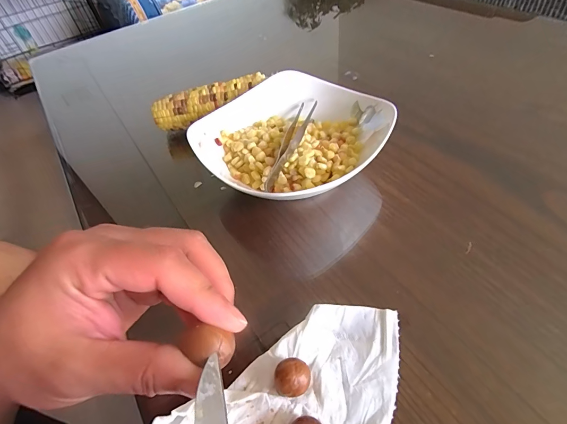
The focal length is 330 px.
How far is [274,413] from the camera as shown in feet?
0.680

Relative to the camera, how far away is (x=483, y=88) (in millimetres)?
432

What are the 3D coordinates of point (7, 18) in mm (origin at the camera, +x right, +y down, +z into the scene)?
(-1390, -975, 1650)

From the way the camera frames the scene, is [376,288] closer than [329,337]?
No

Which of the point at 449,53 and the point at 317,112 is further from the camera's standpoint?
the point at 449,53

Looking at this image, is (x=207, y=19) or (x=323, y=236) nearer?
(x=323, y=236)

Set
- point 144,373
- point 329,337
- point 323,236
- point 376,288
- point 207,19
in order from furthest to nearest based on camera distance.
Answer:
point 207,19 → point 323,236 → point 376,288 → point 329,337 → point 144,373

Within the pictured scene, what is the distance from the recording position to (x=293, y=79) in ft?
1.261

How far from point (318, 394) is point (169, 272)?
0.452 feet

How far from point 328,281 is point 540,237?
0.612ft

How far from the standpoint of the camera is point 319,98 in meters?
0.380

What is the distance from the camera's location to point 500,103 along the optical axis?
41.1 centimetres

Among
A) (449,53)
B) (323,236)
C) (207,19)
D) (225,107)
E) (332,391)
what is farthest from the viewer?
(207,19)

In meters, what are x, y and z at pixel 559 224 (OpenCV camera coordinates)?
(0.242, 0.011, 0.288)

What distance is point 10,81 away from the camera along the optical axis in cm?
156.7

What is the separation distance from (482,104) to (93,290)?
1.522 feet

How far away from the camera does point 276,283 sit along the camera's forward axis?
282 millimetres

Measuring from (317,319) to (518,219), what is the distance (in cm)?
20.9

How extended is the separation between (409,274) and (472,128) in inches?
8.95

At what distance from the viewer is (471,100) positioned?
16.60 inches

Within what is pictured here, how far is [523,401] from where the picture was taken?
209 millimetres

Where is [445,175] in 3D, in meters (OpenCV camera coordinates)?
(0.168, -0.038, 0.340)

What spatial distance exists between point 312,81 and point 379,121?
0.347 feet
